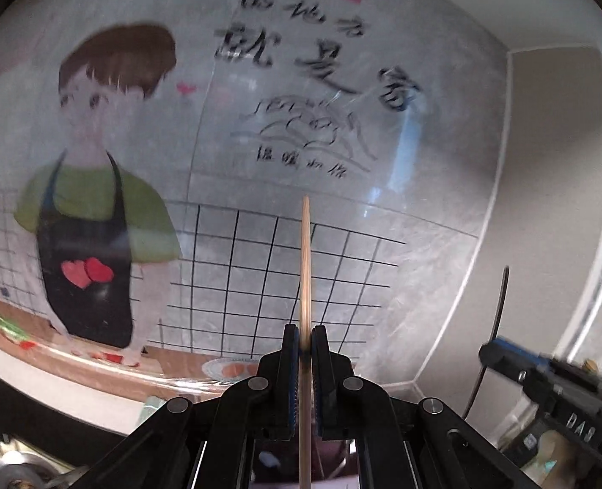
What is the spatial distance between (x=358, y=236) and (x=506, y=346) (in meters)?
0.199

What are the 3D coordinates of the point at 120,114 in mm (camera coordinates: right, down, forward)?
(-184, -138, 195)

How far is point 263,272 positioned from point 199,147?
149mm

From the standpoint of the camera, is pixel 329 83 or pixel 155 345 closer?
pixel 329 83

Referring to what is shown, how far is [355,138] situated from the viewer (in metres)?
0.253

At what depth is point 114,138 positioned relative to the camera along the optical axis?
0.661 feet

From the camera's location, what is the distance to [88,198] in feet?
0.698

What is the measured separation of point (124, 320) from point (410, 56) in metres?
0.478

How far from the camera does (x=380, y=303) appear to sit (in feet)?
1.080

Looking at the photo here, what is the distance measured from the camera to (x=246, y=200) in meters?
0.254

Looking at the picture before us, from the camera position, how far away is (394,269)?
1.035 feet

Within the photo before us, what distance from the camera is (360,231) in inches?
11.36

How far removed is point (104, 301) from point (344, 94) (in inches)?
14.46

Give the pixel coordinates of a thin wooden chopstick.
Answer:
(305, 265)

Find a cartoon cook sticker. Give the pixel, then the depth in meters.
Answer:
(90, 230), 0.224 meters

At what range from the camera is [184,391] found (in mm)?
303

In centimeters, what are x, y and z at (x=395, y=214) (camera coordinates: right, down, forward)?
(11.0, -3.7, 29.1)

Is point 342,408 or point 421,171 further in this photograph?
point 421,171

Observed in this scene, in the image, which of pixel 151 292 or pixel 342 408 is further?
pixel 151 292
